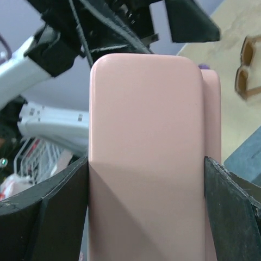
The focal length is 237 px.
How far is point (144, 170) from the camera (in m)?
0.14
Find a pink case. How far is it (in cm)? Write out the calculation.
Position in the image: (149, 141)
Endpoints: (89, 157), (220, 157)
Size in pixels = 220 - 89 = 131 px
Real size ≈ 8.1 cm
Distance = focal length × real size / size in pixels = 237 × 8.1 / 131 = 14.7 cm
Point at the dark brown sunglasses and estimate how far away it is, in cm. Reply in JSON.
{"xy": [247, 52], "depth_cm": 51.5}
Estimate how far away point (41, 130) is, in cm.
51.4
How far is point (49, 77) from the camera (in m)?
0.39
